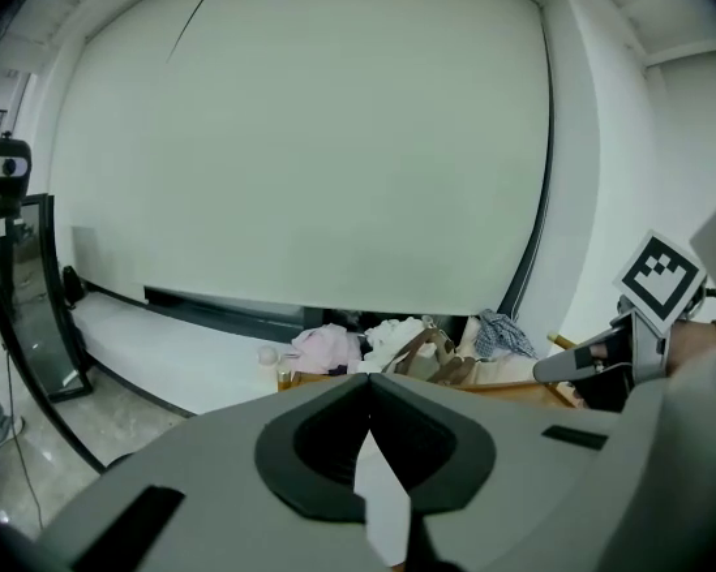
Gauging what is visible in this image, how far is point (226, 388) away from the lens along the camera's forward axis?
0.64 meters

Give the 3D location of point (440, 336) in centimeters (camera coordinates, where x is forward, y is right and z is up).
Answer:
(65.0, 28.8, -18.2)

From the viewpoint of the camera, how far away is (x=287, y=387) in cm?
30.2

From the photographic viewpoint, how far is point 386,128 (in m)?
0.51

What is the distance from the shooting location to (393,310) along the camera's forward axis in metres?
0.76

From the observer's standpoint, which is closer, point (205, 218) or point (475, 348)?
point (205, 218)

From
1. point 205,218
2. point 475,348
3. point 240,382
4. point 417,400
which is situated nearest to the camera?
point 417,400

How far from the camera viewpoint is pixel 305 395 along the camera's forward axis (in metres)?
0.08

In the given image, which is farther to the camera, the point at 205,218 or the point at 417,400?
the point at 205,218

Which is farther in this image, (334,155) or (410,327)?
(410,327)

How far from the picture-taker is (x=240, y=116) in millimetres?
449

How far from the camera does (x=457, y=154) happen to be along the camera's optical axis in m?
0.54

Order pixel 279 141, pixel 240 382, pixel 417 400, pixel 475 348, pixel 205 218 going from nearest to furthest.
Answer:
pixel 417 400
pixel 279 141
pixel 205 218
pixel 240 382
pixel 475 348

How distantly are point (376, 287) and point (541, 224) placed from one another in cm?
76.3

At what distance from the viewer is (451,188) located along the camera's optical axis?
59.0 cm

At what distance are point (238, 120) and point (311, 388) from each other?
768mm

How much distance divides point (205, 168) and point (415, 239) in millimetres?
756

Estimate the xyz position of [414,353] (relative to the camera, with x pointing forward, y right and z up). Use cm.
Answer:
(60.0, 17.9, -21.9)

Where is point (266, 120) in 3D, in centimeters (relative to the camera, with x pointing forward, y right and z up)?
(46.6, -28.7, 50.9)

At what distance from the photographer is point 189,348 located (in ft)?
2.27

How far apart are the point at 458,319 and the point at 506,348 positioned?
0.33 meters

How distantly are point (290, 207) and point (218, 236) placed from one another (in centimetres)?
27.4

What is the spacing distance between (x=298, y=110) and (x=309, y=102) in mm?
44
